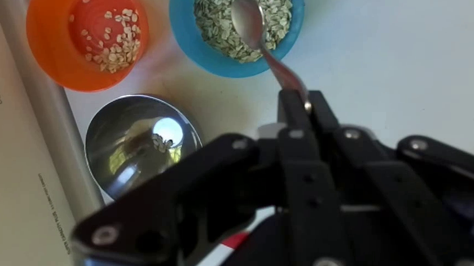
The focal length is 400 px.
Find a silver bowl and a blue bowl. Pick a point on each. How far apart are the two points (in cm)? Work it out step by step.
Silver bowl: at (107, 139), depth: about 38.8 cm
Blue bowl: at (182, 9), depth: about 36.9 cm
Gap in the image plane: about 14.2 cm
Depth gap = 38.8 - 36.9 = 1.9 cm
Straight-line distance = sqrt(gap in the image plane^2 + depth gap^2) = sqrt(14.2^2 + 1.9^2) = 14.3 cm
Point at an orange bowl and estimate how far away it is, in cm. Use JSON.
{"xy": [53, 17], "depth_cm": 41.0}
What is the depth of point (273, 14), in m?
0.362
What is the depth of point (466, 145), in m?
0.381
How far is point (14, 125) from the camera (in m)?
0.417
